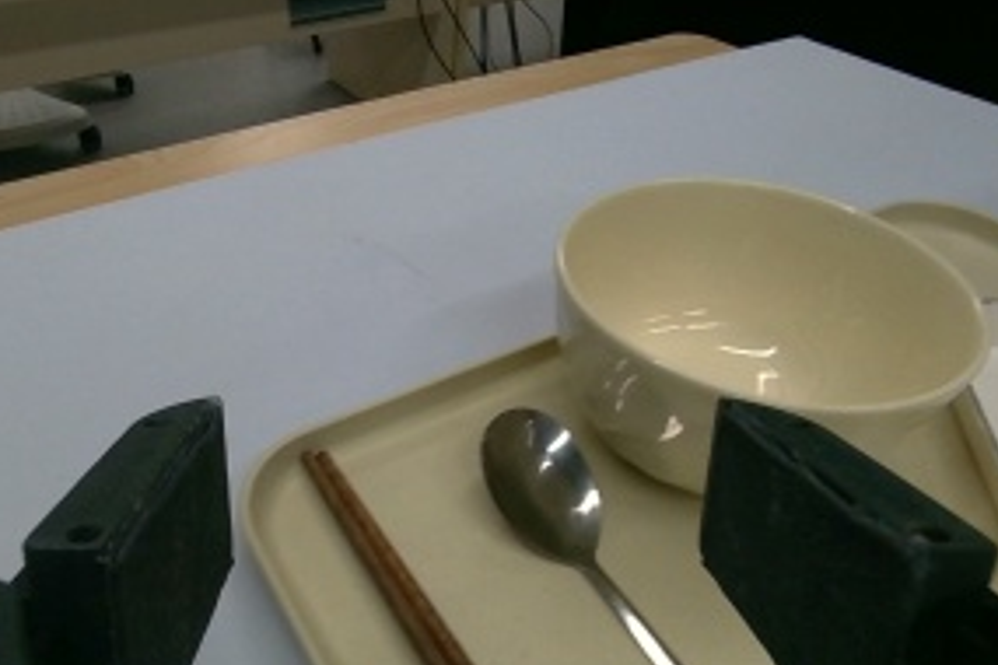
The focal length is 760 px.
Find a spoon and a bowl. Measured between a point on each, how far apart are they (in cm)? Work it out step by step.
Spoon: pixel (541, 481), depth ≈ 22.4 cm
Bowl: pixel (747, 292), depth ≈ 28.3 cm
Difference across the image ≈ 11.0 cm
Depth difference = 28.3 - 22.4 = 5.9 cm
Total distance = √(difference across the image² + depth difference²) = √(11.0² + 5.9²) = 12.5 cm
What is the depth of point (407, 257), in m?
0.35
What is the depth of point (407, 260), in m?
0.35
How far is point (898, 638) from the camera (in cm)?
6.9
